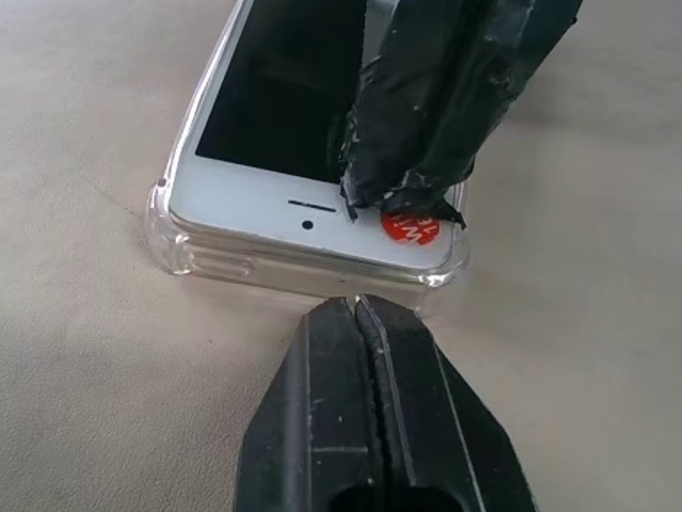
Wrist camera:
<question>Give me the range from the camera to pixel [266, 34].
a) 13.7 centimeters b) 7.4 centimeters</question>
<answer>a</answer>
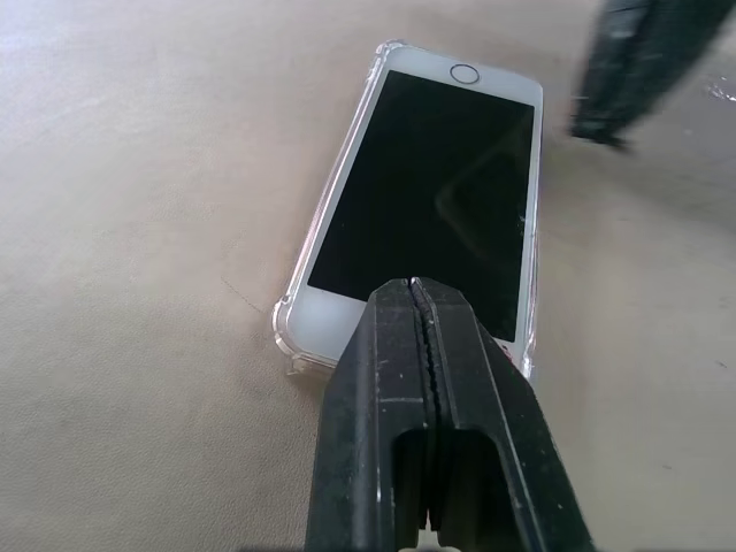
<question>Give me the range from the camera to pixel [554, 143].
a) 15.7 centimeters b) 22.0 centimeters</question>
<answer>a</answer>
